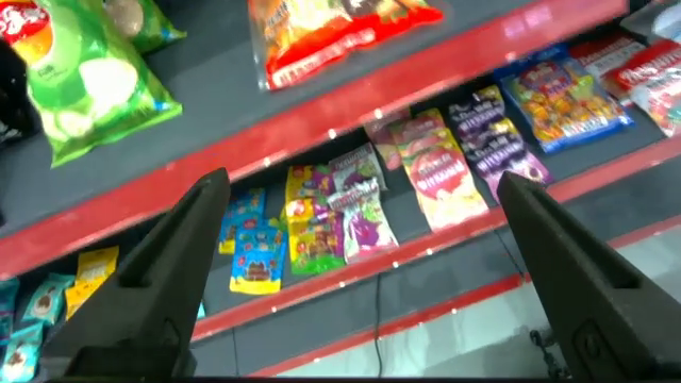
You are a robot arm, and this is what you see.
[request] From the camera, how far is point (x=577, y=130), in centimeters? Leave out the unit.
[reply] 64.3
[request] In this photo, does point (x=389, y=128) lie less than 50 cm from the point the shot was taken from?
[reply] no
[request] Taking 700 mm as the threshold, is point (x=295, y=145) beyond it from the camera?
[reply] no
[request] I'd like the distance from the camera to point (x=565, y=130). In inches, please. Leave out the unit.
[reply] 25.6
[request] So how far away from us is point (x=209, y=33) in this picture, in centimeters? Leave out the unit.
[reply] 45.2
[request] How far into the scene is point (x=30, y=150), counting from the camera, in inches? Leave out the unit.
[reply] 17.8
